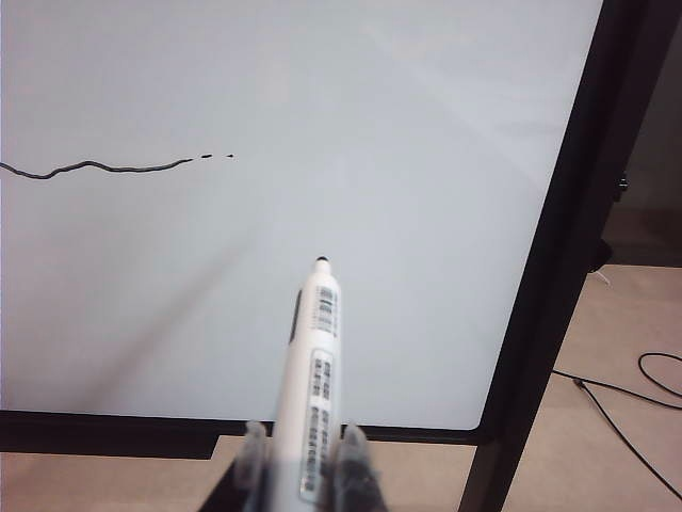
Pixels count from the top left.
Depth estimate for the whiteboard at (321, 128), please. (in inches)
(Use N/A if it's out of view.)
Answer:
11.4
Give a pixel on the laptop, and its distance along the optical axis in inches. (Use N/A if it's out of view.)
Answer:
N/A
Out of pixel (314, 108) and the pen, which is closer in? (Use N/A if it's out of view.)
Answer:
pen
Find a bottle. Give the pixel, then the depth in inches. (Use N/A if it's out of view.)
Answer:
N/A
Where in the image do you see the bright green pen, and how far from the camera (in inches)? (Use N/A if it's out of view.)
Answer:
N/A
